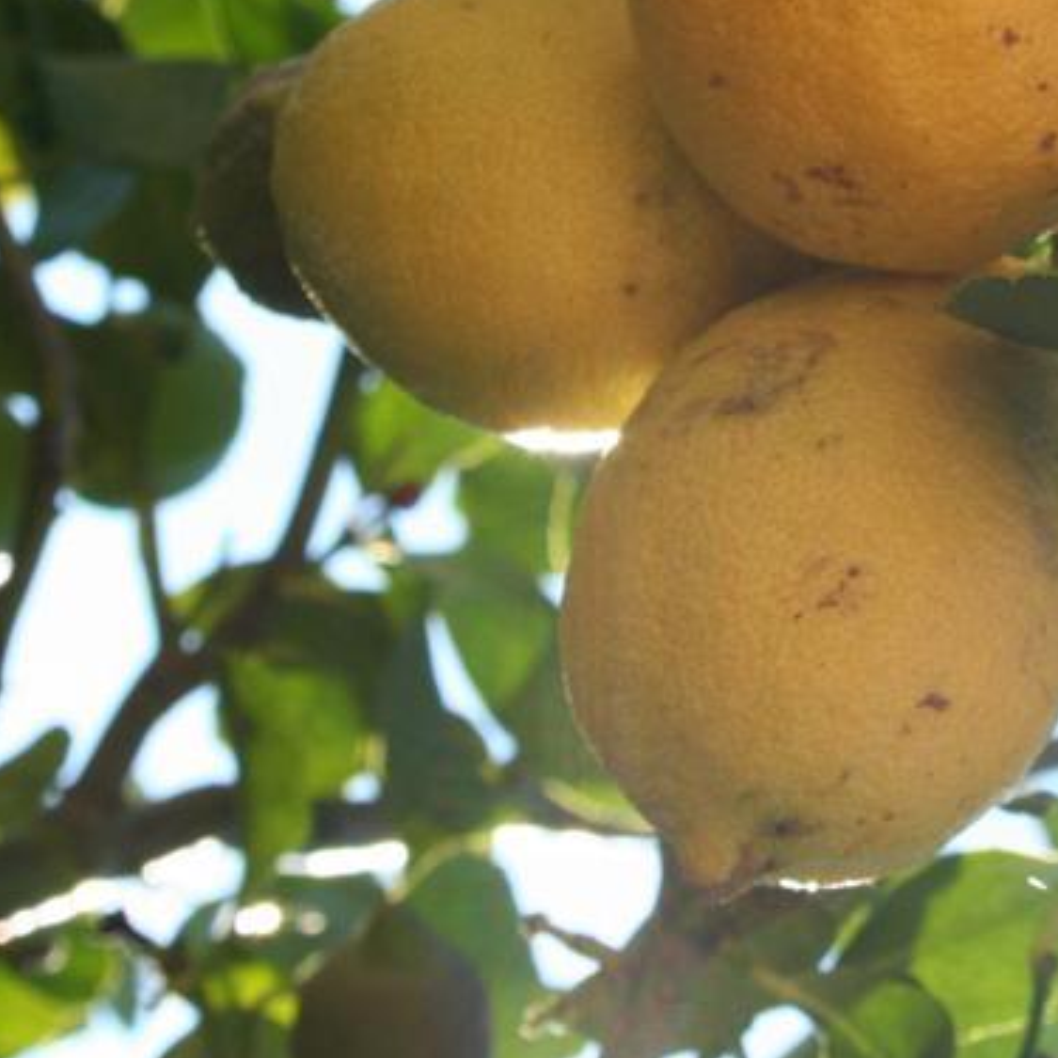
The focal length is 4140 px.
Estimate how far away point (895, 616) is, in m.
0.528
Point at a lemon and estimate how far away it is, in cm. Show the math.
Location: (833, 582)
Endpoints: (695, 881), (943, 294)
Apparent span = √((943 - 695)² + (881 - 294)²) = 637 px
True span ≈ 8.3 cm
Depth = focal length × true span / apparent span = 4140 × 8.3 / 637 = 53.9 cm
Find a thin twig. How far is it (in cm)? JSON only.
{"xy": [43, 410], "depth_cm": 79.6}
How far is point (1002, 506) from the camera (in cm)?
54.3
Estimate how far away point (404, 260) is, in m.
0.578
